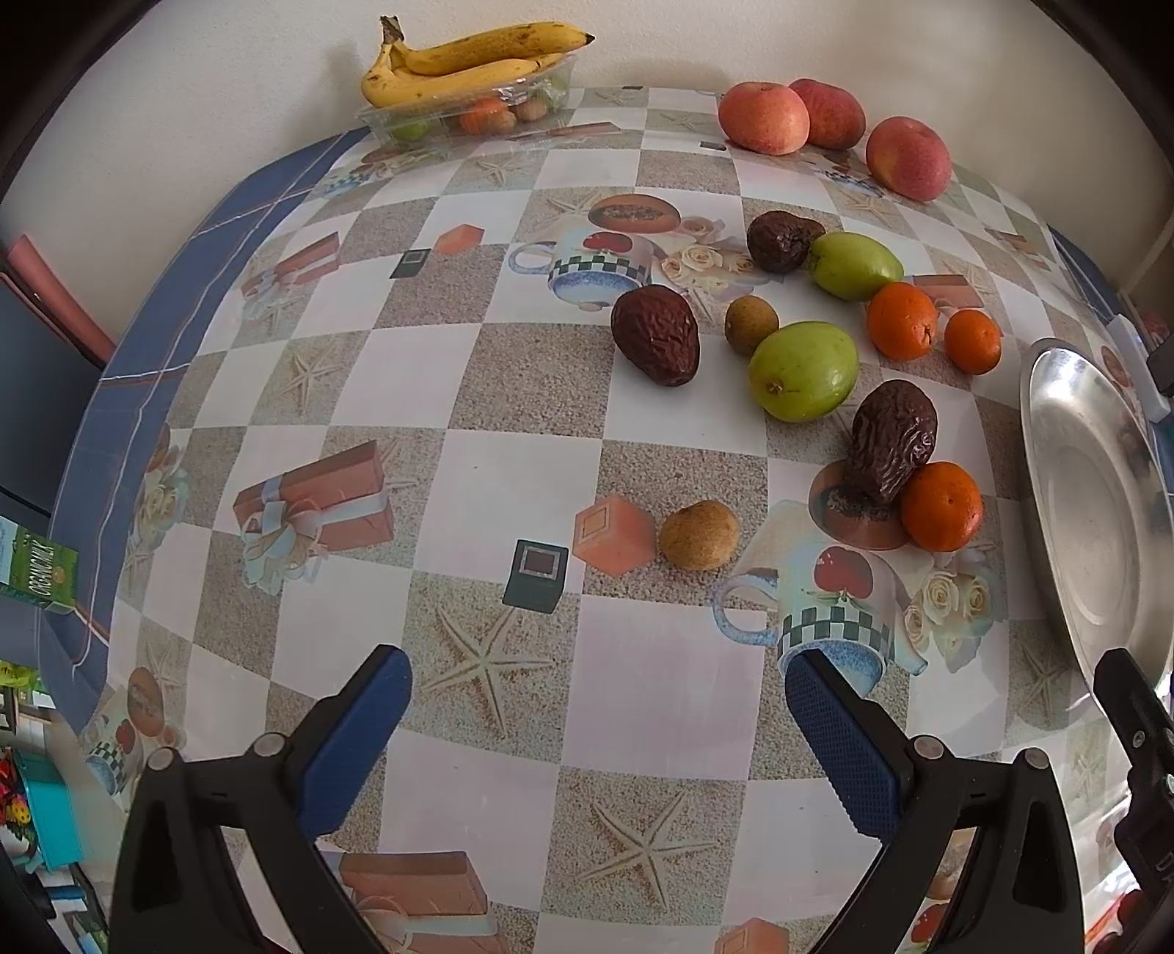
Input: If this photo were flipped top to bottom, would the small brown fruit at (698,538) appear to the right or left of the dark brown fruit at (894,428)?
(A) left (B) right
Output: A
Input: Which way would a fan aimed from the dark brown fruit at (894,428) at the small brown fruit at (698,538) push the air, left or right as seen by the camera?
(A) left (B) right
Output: A
